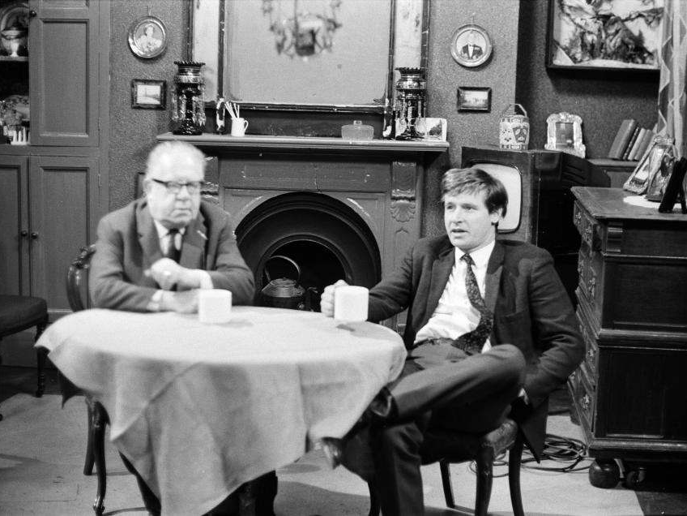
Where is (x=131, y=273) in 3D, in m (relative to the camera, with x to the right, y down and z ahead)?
(-0.63, 0.04, 2.90)

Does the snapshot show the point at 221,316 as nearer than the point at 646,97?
Yes

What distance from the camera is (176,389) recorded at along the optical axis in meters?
2.53

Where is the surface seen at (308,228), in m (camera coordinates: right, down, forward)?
(-0.20, -0.17, 5.67)

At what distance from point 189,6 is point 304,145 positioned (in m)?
1.03

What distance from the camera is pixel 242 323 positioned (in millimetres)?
2861

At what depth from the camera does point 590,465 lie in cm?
411

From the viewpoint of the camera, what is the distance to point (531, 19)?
585cm

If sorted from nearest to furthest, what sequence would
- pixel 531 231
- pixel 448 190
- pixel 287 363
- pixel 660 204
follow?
pixel 287 363 → pixel 448 190 → pixel 660 204 → pixel 531 231

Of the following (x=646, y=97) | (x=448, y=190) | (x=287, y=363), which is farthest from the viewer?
(x=646, y=97)

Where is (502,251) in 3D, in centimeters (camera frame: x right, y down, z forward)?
(53, -2, 327)

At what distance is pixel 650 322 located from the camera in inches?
148

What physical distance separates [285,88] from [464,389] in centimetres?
302

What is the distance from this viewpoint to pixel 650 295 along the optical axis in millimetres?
3749

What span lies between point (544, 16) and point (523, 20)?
0.13m

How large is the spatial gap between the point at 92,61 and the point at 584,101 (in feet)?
9.54

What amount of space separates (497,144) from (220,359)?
132 inches

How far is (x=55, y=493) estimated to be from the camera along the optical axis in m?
3.72

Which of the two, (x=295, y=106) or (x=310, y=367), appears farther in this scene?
(x=295, y=106)

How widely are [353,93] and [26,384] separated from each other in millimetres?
2393

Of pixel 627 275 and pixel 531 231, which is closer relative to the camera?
pixel 627 275

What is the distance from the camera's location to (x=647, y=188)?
4244 millimetres

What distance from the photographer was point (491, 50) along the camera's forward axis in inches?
213
